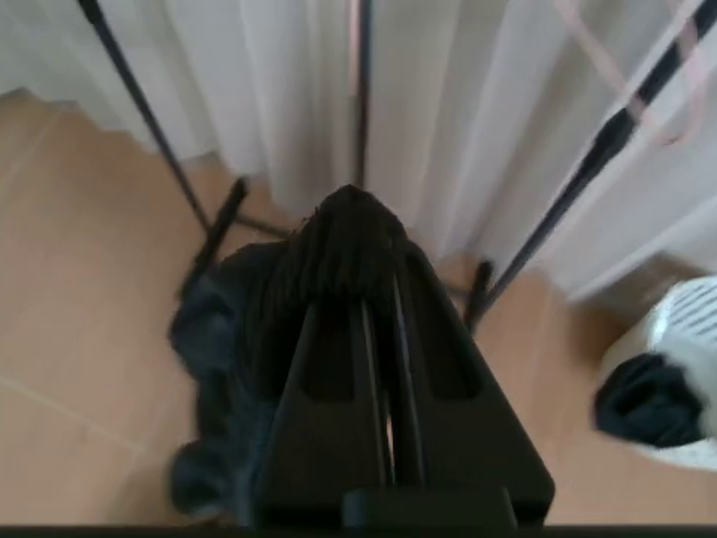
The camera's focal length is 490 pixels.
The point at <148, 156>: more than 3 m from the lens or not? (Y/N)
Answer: N.
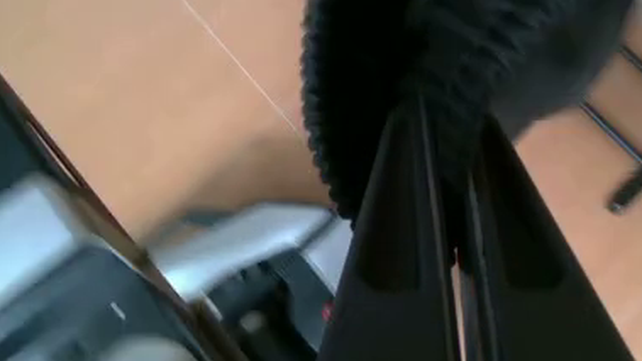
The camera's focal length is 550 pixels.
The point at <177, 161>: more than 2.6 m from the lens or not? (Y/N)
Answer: N.
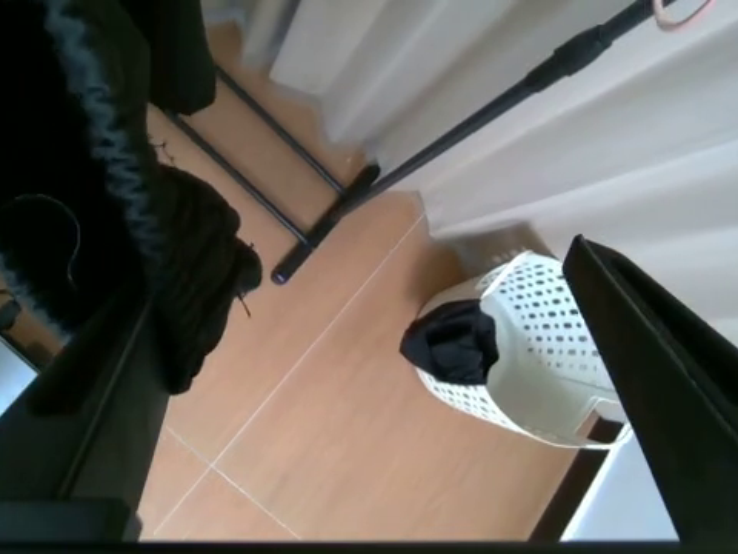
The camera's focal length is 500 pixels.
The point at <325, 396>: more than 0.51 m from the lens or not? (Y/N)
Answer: Y.
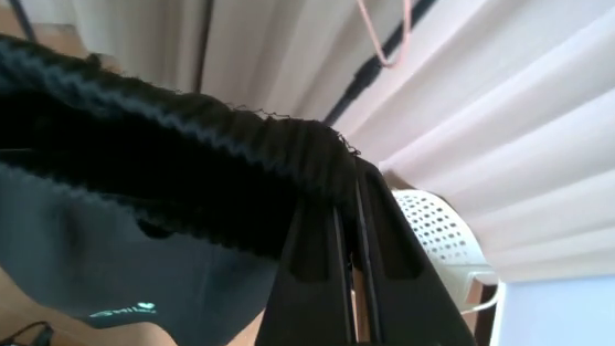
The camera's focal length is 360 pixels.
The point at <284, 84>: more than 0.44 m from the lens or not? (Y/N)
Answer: Y.
